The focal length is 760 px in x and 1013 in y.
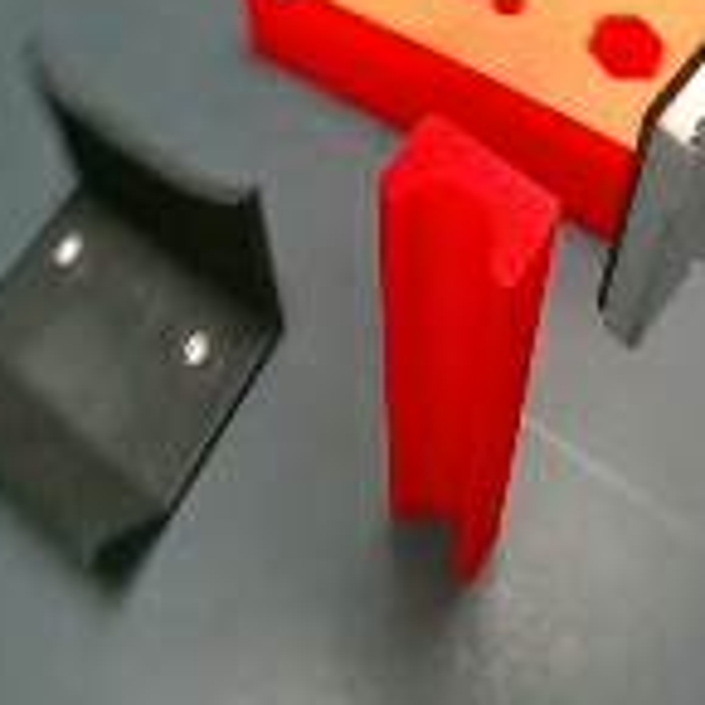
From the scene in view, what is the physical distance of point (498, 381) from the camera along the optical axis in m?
0.191

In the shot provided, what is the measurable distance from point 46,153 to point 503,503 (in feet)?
0.871

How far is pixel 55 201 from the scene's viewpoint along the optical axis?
0.378 m

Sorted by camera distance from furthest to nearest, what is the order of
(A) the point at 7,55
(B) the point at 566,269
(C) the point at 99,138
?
(A) the point at 7,55 > (B) the point at 566,269 > (C) the point at 99,138

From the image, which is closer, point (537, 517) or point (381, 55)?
point (537, 517)

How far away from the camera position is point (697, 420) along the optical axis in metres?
0.309

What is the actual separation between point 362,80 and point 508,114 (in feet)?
0.262

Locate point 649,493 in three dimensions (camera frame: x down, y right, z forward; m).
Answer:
(0.042, 0.119, 0.299)

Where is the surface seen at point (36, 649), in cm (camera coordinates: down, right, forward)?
(8.1, -11.5, 29.7)

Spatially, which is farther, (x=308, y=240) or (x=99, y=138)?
(x=308, y=240)

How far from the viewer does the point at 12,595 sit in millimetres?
305

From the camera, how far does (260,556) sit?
0.994ft

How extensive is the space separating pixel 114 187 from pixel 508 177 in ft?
0.728

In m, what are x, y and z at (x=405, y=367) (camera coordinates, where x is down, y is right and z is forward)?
(0.003, 0.016, 0.227)

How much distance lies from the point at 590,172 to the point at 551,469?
0.100 m

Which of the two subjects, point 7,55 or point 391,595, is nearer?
point 391,595

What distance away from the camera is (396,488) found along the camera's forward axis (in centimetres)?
28.5

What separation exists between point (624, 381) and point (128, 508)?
203 millimetres

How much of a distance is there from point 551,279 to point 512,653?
0.416 ft

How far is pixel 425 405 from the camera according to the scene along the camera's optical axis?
247 millimetres

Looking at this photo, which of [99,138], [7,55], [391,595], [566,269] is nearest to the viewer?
[391,595]

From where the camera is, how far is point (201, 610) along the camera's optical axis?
297mm

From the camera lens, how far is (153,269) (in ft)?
1.145
